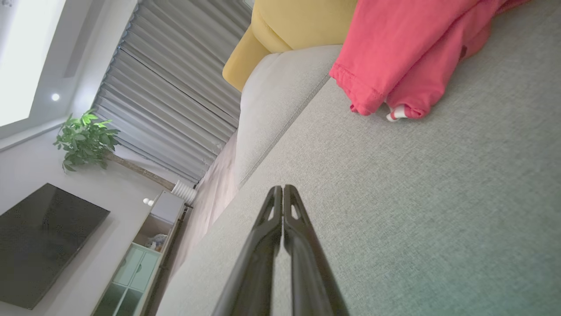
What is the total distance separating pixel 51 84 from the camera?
270.5 centimetres

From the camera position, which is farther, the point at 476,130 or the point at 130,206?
the point at 130,206

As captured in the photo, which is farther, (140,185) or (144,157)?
(144,157)

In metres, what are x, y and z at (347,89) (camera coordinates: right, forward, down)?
(0.081, 0.261, -0.104)

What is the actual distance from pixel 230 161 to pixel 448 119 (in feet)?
8.875

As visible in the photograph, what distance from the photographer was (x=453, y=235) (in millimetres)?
125

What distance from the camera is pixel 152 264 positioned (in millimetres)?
2162

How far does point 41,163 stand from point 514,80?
153.49 inches

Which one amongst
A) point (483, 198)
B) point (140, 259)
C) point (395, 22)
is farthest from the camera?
point (140, 259)

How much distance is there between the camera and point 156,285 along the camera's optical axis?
7.801 feet

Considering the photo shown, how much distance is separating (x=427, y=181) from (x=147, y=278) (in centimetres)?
252.7

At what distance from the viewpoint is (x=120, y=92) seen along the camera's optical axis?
3.345m

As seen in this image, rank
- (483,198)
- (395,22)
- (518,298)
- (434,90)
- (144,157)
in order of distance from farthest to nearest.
(144,157), (395,22), (434,90), (483,198), (518,298)

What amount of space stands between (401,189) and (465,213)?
0.043 metres

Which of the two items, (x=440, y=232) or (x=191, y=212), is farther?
(x=191, y=212)

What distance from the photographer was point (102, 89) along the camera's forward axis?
3.292 m

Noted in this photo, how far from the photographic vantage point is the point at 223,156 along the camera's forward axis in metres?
3.415

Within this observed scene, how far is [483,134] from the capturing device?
13.6 centimetres

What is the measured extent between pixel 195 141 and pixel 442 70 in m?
4.100

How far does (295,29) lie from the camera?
948mm

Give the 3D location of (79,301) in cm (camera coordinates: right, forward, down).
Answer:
(-176.4, 179.6, 110.2)

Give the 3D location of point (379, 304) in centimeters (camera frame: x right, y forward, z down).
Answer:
(6.4, 13.8, 8.4)

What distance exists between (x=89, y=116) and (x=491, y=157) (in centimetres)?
399.1
